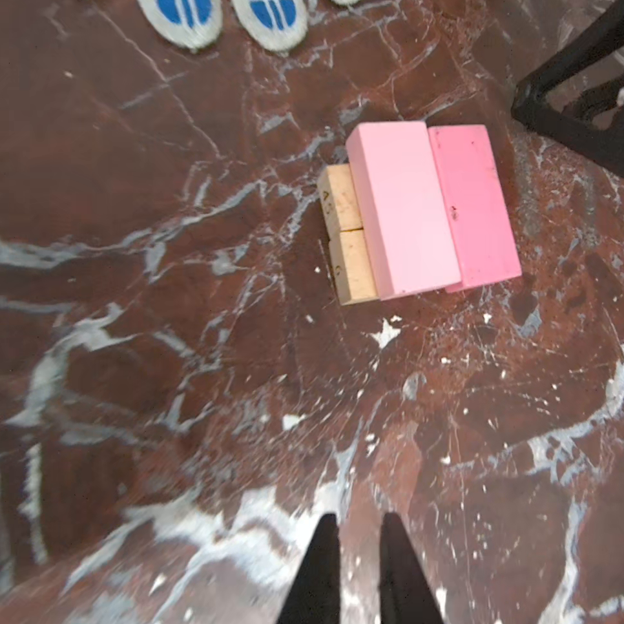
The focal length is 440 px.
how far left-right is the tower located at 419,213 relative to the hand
2.5 centimeters to the right.
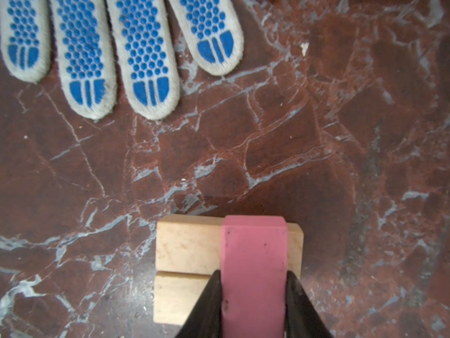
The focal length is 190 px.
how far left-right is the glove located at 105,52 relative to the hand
7.6 centimeters to the left.
